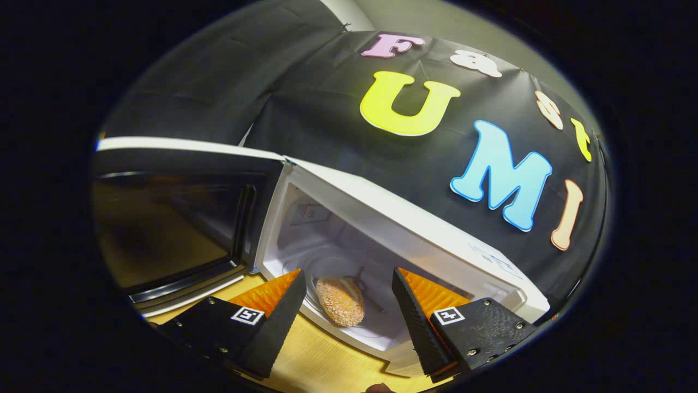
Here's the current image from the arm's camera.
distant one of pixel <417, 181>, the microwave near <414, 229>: Pixel <417, 181>
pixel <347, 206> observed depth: 182 mm
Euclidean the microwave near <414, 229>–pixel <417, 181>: 388 mm
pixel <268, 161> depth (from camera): 187 mm
